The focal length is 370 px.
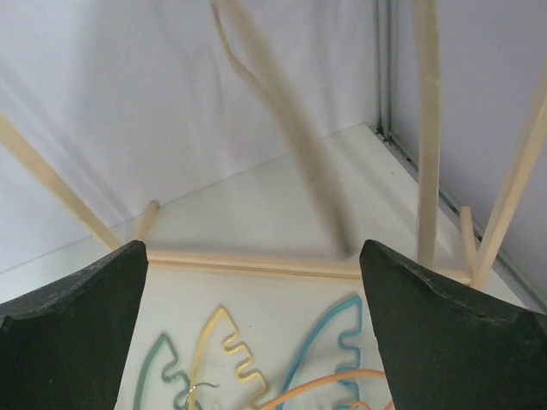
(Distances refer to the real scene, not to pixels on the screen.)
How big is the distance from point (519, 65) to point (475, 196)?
0.243 m

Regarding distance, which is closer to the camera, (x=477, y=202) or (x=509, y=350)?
(x=509, y=350)

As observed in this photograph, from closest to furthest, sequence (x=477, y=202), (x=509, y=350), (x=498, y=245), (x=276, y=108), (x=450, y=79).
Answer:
1. (x=509, y=350)
2. (x=498, y=245)
3. (x=450, y=79)
4. (x=477, y=202)
5. (x=276, y=108)

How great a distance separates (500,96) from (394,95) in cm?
27.7

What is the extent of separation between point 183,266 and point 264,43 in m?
0.417

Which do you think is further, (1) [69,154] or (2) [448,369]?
(1) [69,154]

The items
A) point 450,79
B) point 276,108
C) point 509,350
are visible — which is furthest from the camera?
point 276,108

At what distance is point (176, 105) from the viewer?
648 mm

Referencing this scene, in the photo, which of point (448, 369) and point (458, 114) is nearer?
point (448, 369)

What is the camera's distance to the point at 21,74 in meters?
0.533

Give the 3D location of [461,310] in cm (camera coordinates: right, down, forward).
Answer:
(4.0, 2.3, 8.2)

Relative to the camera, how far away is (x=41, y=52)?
522 mm

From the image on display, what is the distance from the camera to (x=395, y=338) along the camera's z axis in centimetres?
11.4

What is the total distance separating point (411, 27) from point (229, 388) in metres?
0.634

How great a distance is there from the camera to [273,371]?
20.73 inches

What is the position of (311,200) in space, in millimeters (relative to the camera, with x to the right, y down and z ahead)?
(71, -9, 710)

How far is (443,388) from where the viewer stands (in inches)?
3.42

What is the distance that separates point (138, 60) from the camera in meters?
0.575

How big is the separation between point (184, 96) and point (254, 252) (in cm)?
30.1

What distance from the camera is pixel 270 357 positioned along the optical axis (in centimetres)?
54.0

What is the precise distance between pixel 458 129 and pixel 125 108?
55.1 centimetres

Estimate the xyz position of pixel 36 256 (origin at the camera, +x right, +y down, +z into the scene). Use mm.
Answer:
(-515, 111, 780)

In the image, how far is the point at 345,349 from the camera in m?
0.524
